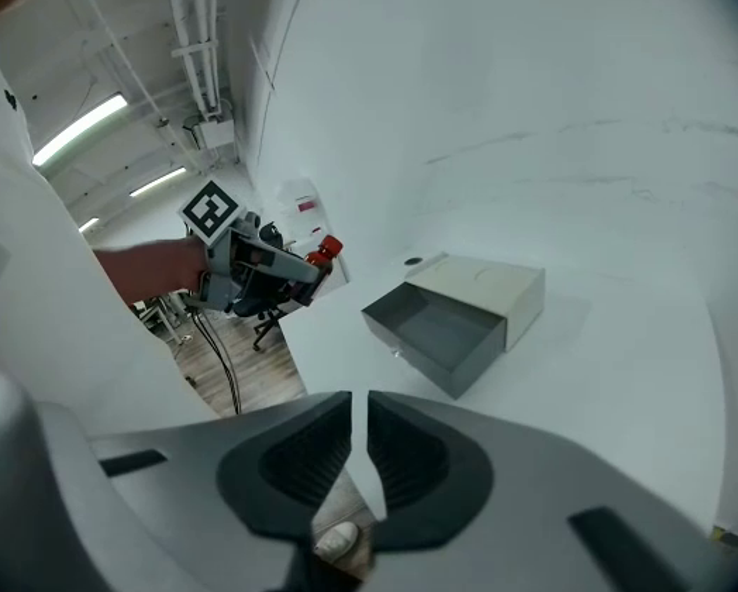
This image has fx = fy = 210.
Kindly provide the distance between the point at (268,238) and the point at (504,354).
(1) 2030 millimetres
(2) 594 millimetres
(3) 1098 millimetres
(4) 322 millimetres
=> 1
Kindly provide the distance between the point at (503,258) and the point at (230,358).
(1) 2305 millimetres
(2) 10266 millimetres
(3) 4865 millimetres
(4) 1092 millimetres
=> 1
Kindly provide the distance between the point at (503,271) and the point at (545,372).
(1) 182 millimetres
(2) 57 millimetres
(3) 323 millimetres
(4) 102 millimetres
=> 1
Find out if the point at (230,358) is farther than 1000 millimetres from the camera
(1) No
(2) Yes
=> 2
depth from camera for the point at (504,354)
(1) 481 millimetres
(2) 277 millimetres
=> 2
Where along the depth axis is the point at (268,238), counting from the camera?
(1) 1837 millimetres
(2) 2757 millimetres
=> 1
